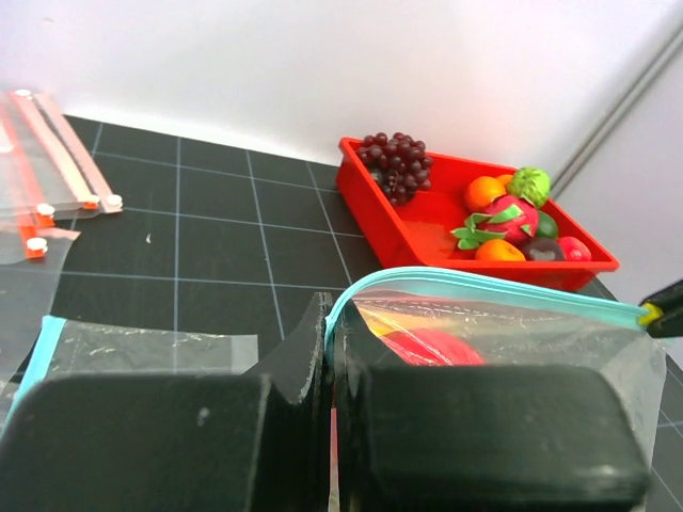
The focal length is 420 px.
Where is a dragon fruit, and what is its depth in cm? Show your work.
Location: (510, 218)
Opposite edges: (458, 246), (535, 208)
Span in the image = sqrt((535 - 458)^2 + (246 - 208)^2) = 86 px
True span: about 14.7 cm
Distance = focal length * true span / span in the image = 420 * 14.7 / 86 = 71.8 cm
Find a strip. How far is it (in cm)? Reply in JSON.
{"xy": [89, 168], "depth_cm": 50.0}
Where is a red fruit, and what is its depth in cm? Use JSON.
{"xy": [574, 250], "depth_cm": 68.8}
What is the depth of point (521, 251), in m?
0.658
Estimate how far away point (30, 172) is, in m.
0.450
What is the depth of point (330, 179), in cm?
71.0
